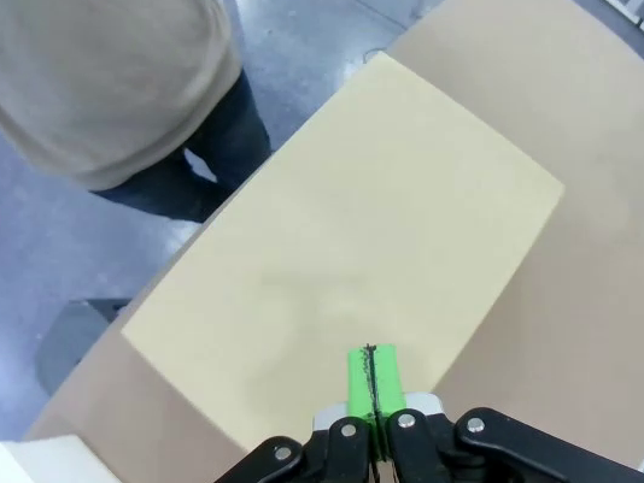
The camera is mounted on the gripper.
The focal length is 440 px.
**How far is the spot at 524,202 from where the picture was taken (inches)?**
Around 13.6 in.

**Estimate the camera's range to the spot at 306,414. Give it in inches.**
Around 12.0 in.

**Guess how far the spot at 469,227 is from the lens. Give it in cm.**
Around 34.0 cm.

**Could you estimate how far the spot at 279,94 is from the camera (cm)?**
Around 152.3 cm.

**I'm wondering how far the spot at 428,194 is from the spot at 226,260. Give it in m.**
Around 0.170 m.

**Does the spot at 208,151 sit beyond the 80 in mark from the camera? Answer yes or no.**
No.

